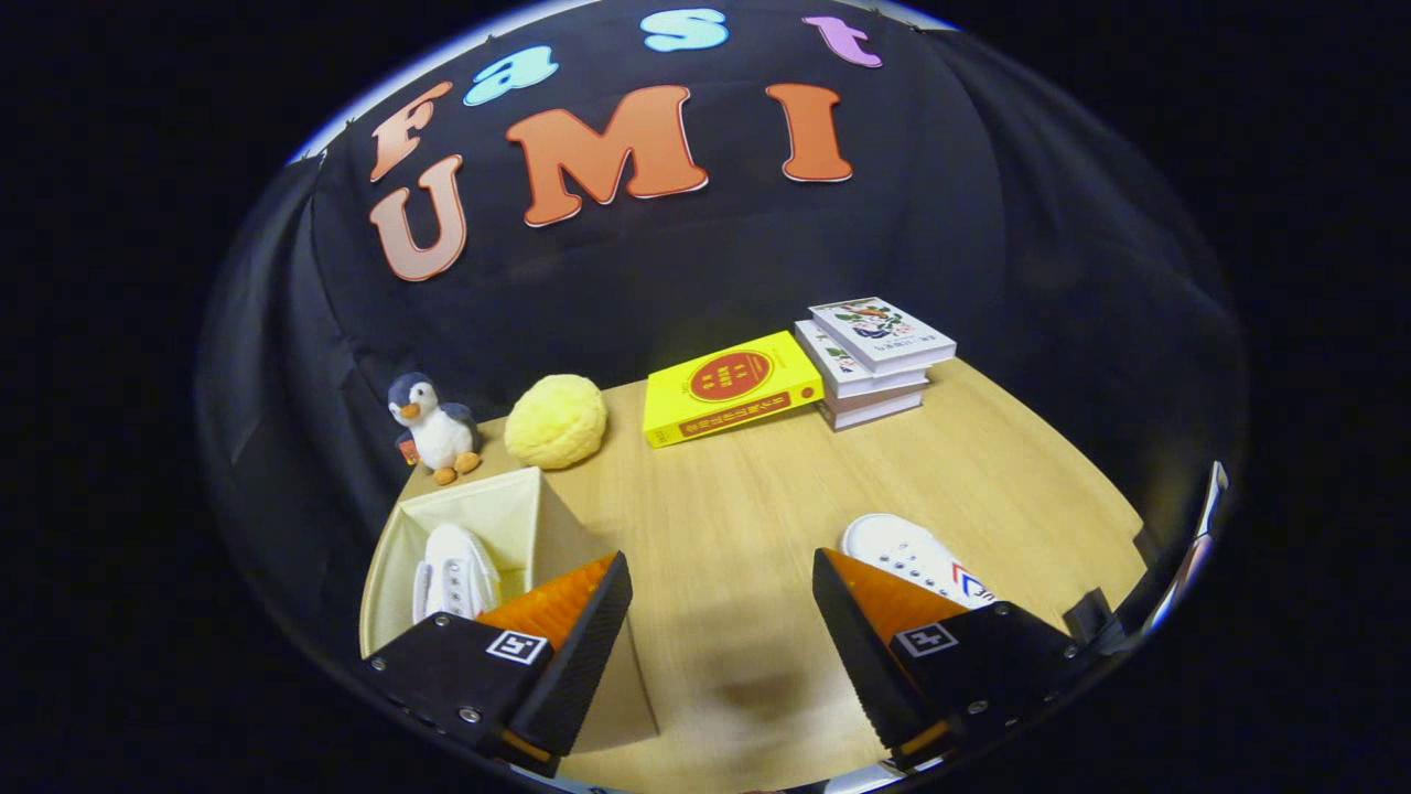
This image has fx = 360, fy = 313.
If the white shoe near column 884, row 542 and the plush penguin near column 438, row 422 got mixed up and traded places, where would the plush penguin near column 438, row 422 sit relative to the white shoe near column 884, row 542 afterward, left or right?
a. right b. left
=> a. right
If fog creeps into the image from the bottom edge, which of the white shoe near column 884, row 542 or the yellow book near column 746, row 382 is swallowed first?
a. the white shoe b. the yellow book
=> a. the white shoe
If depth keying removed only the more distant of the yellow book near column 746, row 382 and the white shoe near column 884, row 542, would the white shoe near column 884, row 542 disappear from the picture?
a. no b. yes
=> a. no
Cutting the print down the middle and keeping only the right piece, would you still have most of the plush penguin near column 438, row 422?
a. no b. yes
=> a. no
